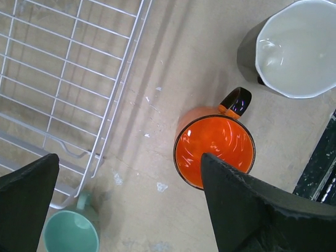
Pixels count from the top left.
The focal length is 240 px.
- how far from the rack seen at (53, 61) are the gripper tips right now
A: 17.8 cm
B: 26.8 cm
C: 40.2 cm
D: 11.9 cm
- B
